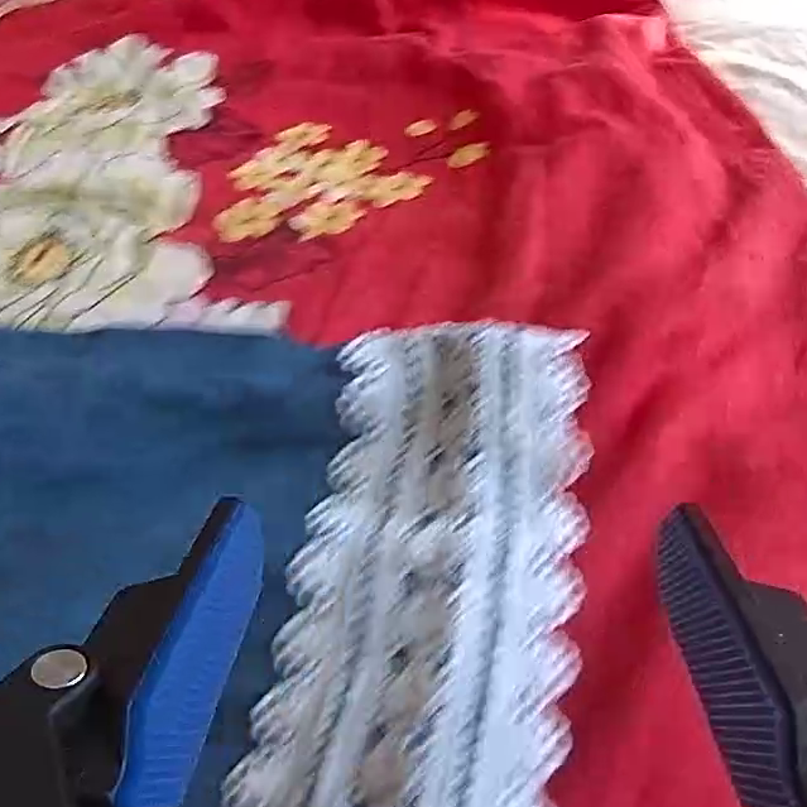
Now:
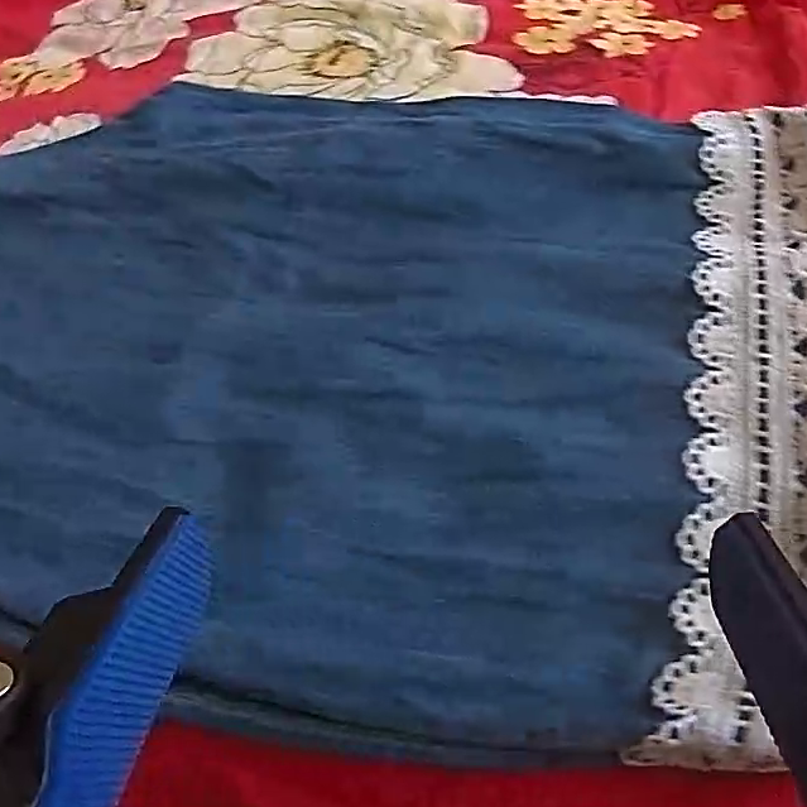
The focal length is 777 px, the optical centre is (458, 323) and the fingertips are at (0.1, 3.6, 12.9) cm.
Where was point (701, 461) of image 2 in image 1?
[246, 783]
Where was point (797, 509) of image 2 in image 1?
out of view
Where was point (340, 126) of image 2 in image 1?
out of view
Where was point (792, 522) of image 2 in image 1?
out of view
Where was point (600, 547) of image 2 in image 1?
out of view
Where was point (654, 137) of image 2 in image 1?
[292, 383]
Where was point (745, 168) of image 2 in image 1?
[399, 411]
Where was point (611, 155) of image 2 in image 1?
[237, 412]
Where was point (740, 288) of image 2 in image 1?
[346, 577]
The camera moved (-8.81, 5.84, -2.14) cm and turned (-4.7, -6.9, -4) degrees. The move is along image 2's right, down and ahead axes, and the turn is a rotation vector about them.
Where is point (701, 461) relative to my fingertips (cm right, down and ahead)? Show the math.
Same point in image 1: (246, 783)
Lens distortion: too large to triangulate
Depth ≈ 17.8 cm
Right of the camera ≈ 5.8 cm
Down from the camera ≈ 3.3 cm
Offset = (right, down, depth) − fingertips = (5.8, 3.3, 17.8) − (0.1, 3.6, 12.9) = (5.7, -0.3, 4.9) cm
If I closed now, would that point be between the fingertips? no
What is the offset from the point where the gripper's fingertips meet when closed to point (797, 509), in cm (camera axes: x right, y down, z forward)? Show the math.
Same point in image 1: out of view, so can't triangulate
Depth ≈ 16.2 cm
Right of the camera ≈ 7.7 cm
Down from the camera ≈ 4.3 cm
Offset = (right, down, depth) − fingertips = (7.7, 4.3, 16.2) − (0.1, 3.6, 12.9) = (7.6, 0.7, 3.3) cm
If I closed now, would that point be between the fingertips? no
